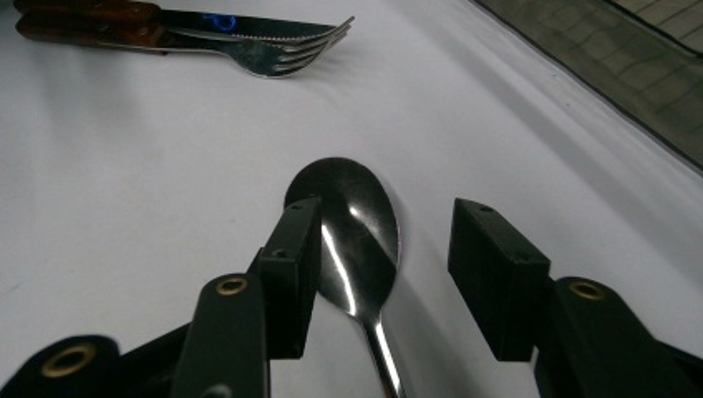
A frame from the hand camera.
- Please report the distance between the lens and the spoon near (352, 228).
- ~0.109 metres.
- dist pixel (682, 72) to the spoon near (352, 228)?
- ~0.108 metres.
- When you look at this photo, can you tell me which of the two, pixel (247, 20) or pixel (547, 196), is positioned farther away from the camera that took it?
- Pixel (247, 20).
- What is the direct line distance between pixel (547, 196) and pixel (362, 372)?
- ~0.084 metres.
